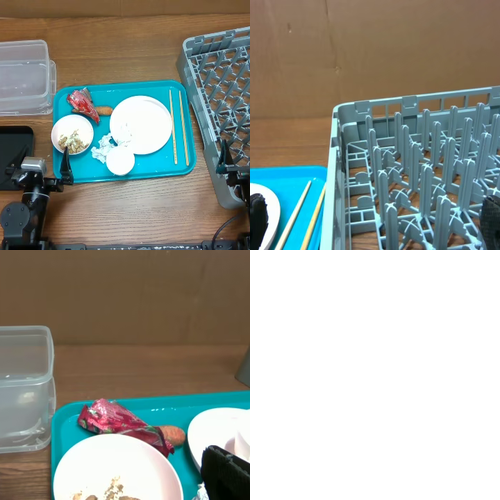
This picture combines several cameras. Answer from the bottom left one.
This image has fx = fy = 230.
- Relative to the hand, does the wrapper seen at <117, 421> fall on the left or right?
- That's right.
- Is the gripper going to be short of the wrapper seen at <117, 421> even after moving 30 cm in the direction it points? (Y/N)
- N.
